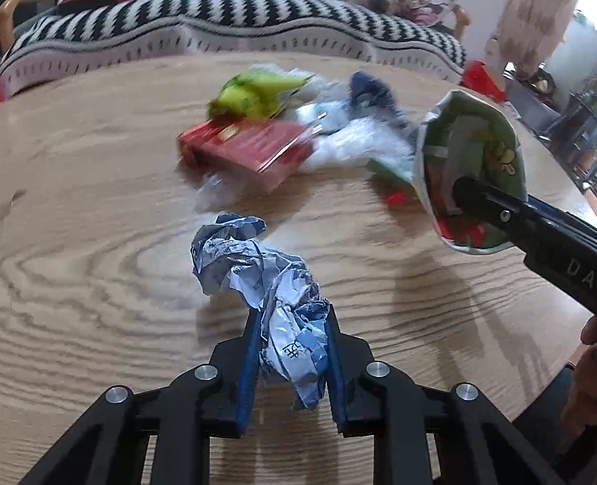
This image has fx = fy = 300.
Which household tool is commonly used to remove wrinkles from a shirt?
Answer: A clothes iron.
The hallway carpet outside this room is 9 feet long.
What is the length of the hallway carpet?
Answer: The hallway carpet is 9 feet long.
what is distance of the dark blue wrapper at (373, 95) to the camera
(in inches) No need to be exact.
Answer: about 10 inches
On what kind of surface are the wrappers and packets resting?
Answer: They are resting on a surface with a visible wood grain.
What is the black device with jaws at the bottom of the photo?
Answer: It appears to be a robotic or hand-held gripper.
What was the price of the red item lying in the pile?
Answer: The photo does not show what the red item cost, so its price cannot be determined.
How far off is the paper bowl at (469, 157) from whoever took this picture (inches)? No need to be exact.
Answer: about 6 inches
